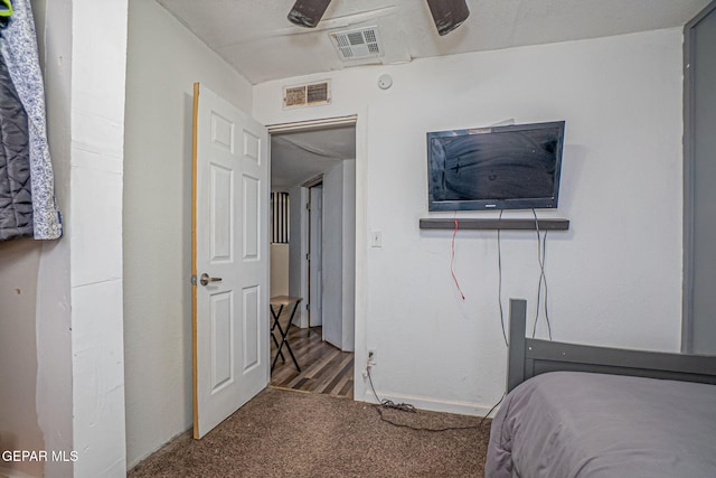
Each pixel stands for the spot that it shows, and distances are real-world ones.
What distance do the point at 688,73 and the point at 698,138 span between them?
385 millimetres

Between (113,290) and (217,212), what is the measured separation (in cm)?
94

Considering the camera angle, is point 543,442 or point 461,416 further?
point 461,416

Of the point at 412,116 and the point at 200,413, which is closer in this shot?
the point at 200,413

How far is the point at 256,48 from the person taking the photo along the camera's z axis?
200cm

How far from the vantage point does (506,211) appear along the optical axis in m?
1.96

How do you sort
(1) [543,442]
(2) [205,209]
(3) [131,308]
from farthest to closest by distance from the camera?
(2) [205,209] → (3) [131,308] → (1) [543,442]

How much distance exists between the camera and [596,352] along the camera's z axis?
3.86 feet

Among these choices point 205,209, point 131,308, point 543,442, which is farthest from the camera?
point 205,209

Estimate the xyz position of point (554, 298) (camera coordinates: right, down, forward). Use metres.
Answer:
(1.24, 0.38, 1.92)

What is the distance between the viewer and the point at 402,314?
2150 millimetres

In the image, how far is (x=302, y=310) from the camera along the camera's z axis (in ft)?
14.0

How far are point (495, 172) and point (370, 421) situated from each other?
5.77ft

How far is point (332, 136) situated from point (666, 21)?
2223 mm

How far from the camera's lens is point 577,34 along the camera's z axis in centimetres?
183

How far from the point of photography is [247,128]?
7.09 feet

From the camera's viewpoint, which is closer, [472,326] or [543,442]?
[543,442]

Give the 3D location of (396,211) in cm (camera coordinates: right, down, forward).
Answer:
(28, -20, 216)

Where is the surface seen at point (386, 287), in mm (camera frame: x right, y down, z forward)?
(205, 345, 2176)

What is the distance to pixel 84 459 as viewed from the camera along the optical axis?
92 centimetres

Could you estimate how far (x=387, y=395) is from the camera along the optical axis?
2162 mm

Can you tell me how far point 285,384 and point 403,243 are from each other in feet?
4.99

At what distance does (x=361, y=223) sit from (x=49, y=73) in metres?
1.67
